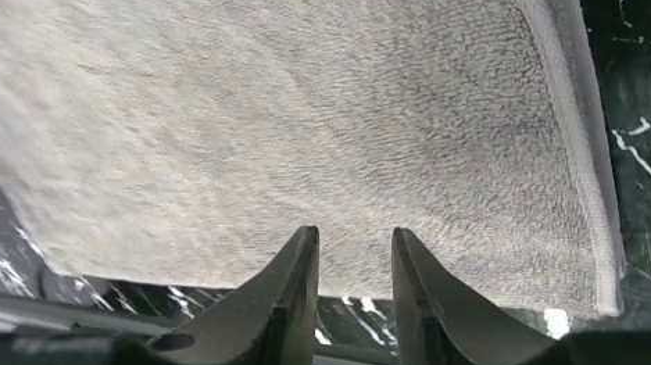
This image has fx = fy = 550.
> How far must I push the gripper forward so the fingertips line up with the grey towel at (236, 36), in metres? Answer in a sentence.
The forward distance from the fingertips along the gripper's axis to the grey towel is 0.091 metres.
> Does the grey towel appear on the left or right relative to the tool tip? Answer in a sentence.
The lateral correction needed for the grey towel is to the left.
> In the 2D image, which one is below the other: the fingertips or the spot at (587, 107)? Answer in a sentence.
The fingertips appear below the spot at (587, 107) in the 2D image.
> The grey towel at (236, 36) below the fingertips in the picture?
No.
